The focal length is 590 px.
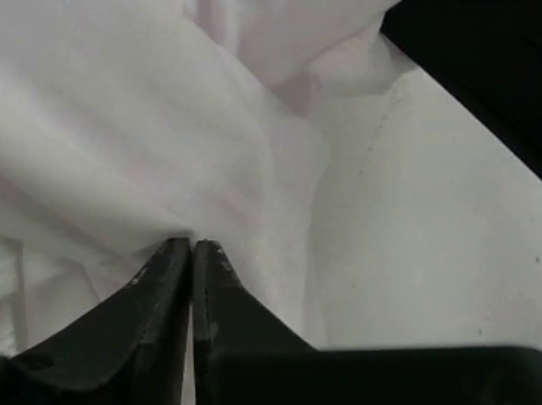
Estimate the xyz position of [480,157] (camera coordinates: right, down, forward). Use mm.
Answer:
(116, -25, 341)

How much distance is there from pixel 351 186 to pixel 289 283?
62 mm

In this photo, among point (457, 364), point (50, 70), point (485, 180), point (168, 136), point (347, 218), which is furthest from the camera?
point (485, 180)

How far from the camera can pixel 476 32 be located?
0.524 feet

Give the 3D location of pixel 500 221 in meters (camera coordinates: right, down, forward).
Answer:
(0.136, 0.011, 0.367)

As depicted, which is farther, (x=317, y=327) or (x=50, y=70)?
(x=317, y=327)

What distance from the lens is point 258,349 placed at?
0.079 metres

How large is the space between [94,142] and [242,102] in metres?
0.046

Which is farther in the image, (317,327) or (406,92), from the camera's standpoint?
(406,92)

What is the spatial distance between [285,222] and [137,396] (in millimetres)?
139

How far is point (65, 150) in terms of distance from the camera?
13.5cm

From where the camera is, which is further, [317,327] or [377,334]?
[377,334]

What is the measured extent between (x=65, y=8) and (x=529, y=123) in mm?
119

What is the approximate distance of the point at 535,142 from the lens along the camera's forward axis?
0.518 feet

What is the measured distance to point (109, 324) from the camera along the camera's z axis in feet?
0.290

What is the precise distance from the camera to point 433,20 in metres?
0.163

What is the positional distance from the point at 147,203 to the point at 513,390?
12.5 centimetres

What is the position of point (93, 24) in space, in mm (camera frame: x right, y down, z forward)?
(-43, -43, 137)

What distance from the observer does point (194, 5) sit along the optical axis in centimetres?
16.6

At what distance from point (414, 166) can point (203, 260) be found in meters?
0.186

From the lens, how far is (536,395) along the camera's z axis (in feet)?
0.113

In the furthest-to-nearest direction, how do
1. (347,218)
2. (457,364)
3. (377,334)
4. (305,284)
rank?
1. (377,334)
2. (347,218)
3. (305,284)
4. (457,364)

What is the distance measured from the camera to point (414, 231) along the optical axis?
0.292 m
